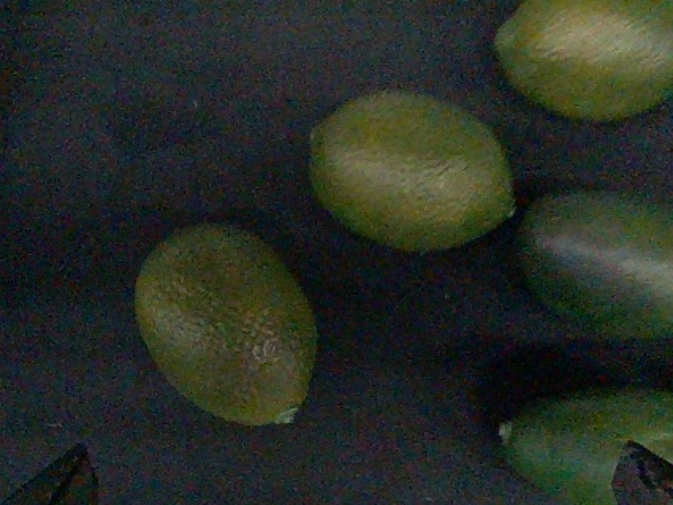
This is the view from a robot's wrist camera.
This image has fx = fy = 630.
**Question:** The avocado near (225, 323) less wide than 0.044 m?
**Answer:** no

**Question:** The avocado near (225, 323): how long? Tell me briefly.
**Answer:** Roughly 0.086 m.

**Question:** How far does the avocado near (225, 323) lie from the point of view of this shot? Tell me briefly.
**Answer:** 0.226 m or so.

